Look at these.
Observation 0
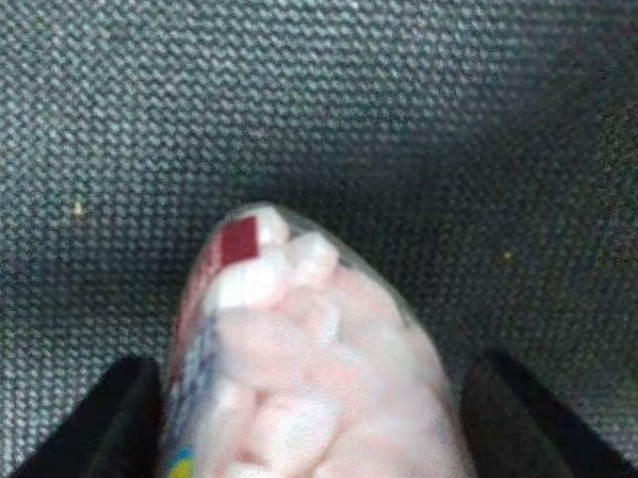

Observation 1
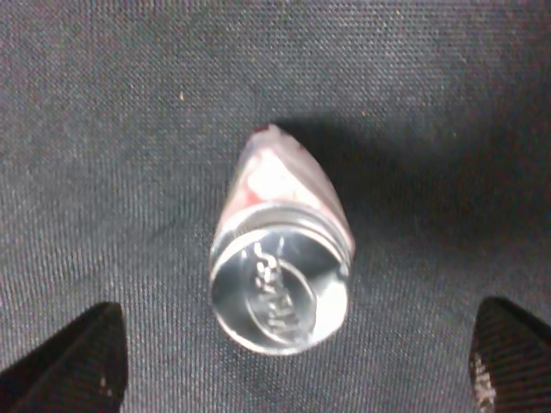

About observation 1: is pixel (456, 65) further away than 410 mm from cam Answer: no
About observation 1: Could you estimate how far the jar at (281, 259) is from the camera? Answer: Maybe 114 mm.
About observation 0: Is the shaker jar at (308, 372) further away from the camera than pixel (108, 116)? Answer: no
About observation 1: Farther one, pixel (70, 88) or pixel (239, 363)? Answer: My answer is pixel (239, 363).
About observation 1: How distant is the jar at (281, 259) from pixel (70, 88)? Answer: Around 115 mm, point to point.
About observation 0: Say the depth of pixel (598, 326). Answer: Roughly 145 mm.
